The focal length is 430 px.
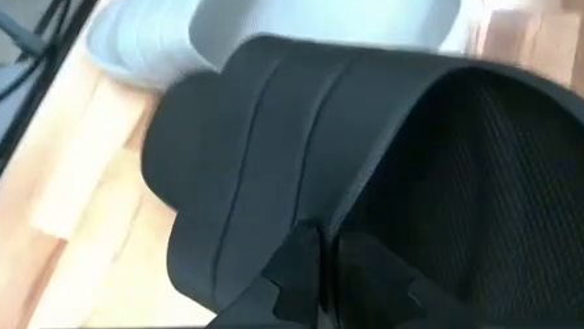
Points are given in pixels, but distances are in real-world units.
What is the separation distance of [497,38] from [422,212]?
0.547 ft

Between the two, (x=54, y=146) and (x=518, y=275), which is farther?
(x=54, y=146)

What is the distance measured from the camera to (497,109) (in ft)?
0.38

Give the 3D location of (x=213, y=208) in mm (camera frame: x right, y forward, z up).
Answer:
(-24, 131, -14)

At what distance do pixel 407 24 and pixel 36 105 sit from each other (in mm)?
293

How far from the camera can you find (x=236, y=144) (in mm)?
133

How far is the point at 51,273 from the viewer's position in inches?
10.73

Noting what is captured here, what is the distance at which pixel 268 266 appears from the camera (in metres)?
0.08

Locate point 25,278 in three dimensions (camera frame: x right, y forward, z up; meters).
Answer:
(-0.176, 0.277, -0.075)

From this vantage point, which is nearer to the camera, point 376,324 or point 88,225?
point 376,324

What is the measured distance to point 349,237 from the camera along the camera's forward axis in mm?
94

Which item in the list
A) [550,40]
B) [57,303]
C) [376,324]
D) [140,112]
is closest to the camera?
[376,324]

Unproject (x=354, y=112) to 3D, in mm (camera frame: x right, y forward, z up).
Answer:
(16, 112, 14)

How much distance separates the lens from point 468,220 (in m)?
0.12

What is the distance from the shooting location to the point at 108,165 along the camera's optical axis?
0.29m

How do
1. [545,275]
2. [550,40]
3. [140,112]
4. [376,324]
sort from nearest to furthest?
[376,324], [545,275], [550,40], [140,112]

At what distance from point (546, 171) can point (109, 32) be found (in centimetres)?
27.9

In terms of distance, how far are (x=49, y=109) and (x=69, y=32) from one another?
0.08m

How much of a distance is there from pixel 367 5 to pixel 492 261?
0.18 metres

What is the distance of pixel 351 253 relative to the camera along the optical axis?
0.278 ft

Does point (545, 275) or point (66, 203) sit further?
point (66, 203)

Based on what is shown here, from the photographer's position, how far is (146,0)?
25.8 cm

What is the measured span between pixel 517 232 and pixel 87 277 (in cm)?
24.7
